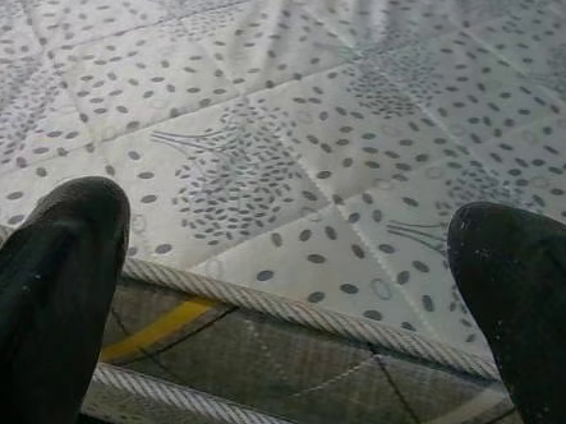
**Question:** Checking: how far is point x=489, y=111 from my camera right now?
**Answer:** 0.339 m

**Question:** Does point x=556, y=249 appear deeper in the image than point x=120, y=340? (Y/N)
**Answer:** N

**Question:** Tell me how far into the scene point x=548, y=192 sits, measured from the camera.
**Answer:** 0.303 m

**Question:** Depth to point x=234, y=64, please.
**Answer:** 0.344 m

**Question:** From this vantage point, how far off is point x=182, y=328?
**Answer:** 0.250 m

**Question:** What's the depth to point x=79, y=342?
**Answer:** 0.077 m

